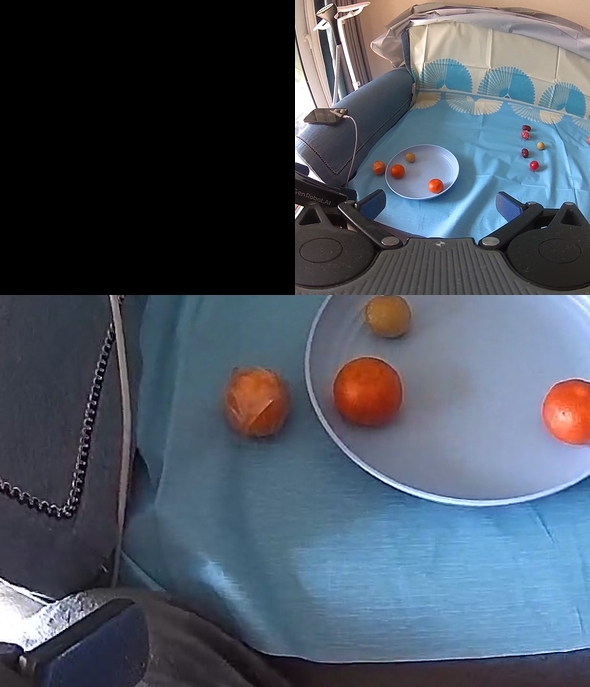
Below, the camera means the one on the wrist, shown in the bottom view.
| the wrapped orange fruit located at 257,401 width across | 3.6 cm. |
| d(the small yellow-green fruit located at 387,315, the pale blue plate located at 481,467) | 11.0 cm. |
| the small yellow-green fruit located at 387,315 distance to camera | 42.0 cm. |
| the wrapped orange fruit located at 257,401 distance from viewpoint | 38.4 cm. |
